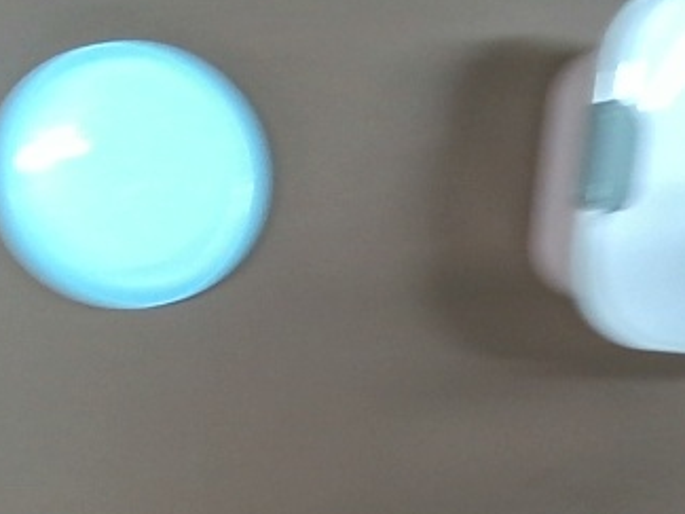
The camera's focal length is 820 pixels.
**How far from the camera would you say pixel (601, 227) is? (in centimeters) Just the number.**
51.8

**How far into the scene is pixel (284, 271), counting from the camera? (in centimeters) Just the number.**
64.1

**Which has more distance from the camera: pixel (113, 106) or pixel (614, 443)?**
pixel (614, 443)

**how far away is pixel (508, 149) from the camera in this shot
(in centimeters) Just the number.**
66.4

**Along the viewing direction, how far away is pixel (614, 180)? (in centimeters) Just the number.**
51.4

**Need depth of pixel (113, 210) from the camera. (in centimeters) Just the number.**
61.2

